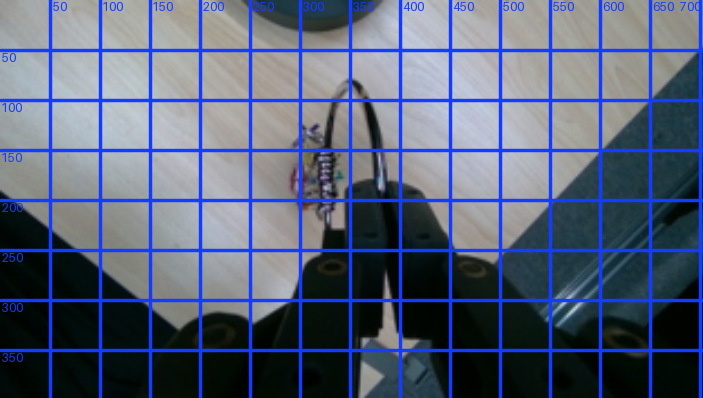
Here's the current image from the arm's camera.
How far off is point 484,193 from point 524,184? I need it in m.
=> 0.038 m
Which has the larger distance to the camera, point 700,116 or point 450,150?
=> point 700,116
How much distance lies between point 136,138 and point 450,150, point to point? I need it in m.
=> 0.251 m
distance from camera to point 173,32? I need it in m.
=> 0.269 m
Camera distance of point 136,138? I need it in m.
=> 0.276 m
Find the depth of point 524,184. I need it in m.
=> 0.319 m
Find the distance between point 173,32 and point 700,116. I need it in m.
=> 1.349 m
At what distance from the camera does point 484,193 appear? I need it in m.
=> 0.315 m
